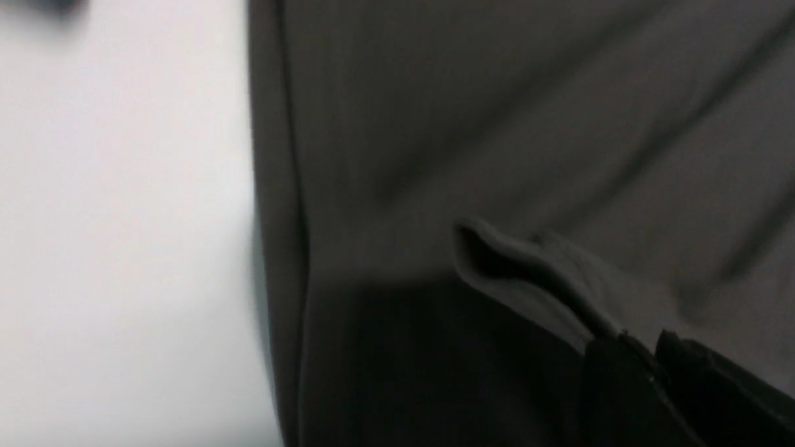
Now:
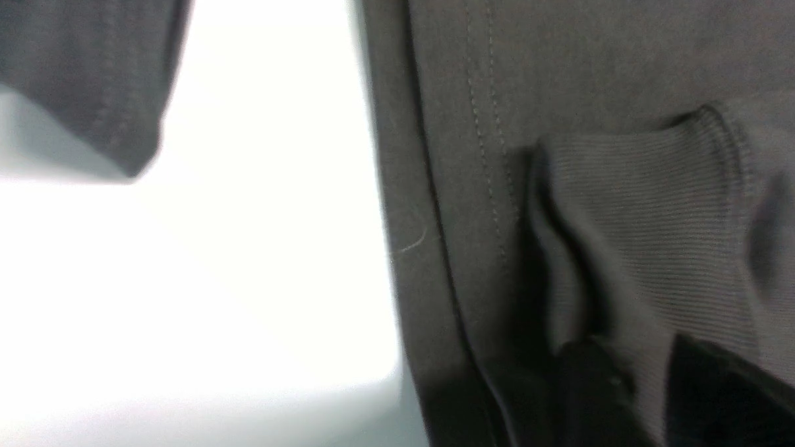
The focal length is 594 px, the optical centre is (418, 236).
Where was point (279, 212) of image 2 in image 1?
[170, 117]
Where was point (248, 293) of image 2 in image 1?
[143, 171]
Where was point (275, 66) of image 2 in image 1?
[173, 15]
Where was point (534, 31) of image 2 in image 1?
[364, 12]
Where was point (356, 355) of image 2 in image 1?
[222, 222]
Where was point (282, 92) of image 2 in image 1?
[177, 34]
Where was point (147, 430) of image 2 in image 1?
[62, 260]
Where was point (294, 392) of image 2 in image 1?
[174, 244]
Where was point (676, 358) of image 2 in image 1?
on the gripper
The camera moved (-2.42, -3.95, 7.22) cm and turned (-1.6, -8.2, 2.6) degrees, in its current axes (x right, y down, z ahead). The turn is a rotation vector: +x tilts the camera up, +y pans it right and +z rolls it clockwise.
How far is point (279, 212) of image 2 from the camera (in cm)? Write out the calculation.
Same point in image 1: (170, 117)
Lens distortion: small
Corrected for the turn = (170, 117) rotated by (1.6, 8.2, -2.6) degrees = (259, 115)
Parallax in y = 115 - 212 = -97 px
Pixels from centre = 115 - 236 = -121 px
Depth = (focal length * move down - pixels from centre * move ahead) / parallax = (594 * (-3.95) - (-121) * 7.22) / (-97) = (-2346.3 - (-873.62)) / (-97) = -1472.68 / (-97) = 15.2 cm
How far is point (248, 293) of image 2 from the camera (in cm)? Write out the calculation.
Same point in image 1: (143, 171)
Lens distortion: small
Corrected for the turn = (143, 171) rotated by (1.6, 8.2, -2.6) degrees = (237, 168)
Parallax in y = 168 - 293 = -125 px
Pixels from centre = 168 - 236 = -68 px
Depth = (focal length * move down - pixels from centre * move ahead) / parallax = (594 * (-3.95) - (-68) * 7.22) / (-125) = (-2346.3 - (-490.96)) / (-125) = -1855.34 / (-125) = 14.8 cm
